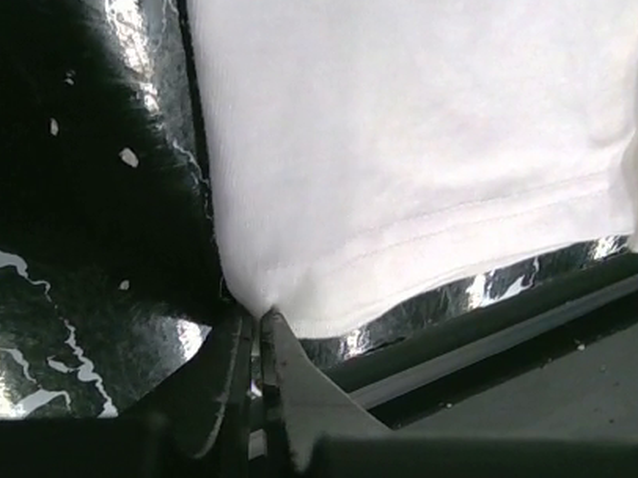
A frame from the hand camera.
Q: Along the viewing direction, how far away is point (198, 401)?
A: About 8.6 cm.
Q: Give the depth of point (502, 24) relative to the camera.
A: About 13.8 cm.
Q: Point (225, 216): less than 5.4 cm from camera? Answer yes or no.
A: No.
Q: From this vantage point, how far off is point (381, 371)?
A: About 19.6 cm.
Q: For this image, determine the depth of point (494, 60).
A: About 14.1 cm.
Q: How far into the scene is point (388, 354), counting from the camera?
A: About 19.4 cm.
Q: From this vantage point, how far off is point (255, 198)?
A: About 13.0 cm.
